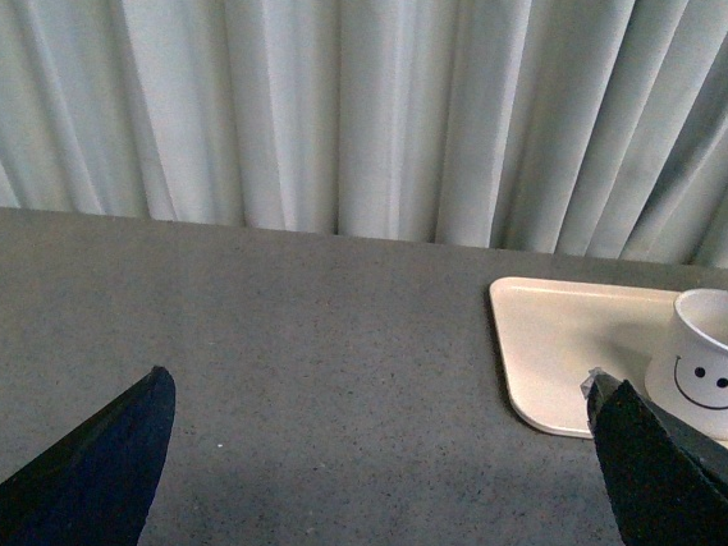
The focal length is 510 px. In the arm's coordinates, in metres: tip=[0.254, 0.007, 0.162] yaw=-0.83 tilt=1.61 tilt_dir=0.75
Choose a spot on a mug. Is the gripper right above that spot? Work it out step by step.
Mug: pixel (694, 374)
Going straight down, the gripper lands: below the image
Offset right in the image ≈ 0.276 m
Offset up in the image ≈ 0.232 m
Image right, in the arm's axes = (cos(yaw), sin(yaw)) = (cos(-0.83), sin(-0.83)) = (0.675, -0.738)
Image up, in the arm's axes = (-sin(yaw), cos(yaw)) = (0.738, 0.675)
Move = offset right · image right + offset up · image up = 0.276 · (0.675, -0.738) + 0.232 · (0.738, 0.675) = (0.358, -0.047) m
New position = tip + move = (0.254, 0.007) + (0.358, -0.047) = (0.612, -0.040) m
Length of the move = √(0.358² + (-0.047)²) = 0.361 m
Lined up (within 0.02 m)? 0.361 ≥ 0.02, so no
